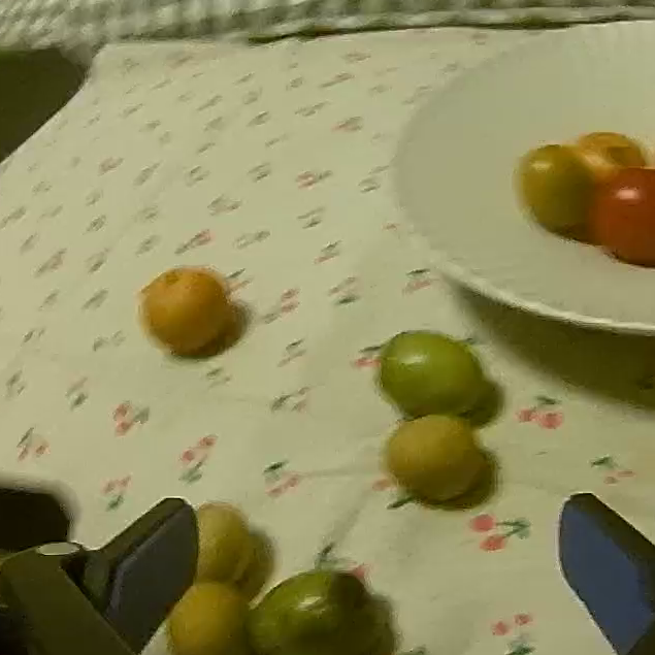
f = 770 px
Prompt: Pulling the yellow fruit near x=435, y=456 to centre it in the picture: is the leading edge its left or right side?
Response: left

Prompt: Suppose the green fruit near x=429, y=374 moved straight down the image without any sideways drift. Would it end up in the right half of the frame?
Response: yes

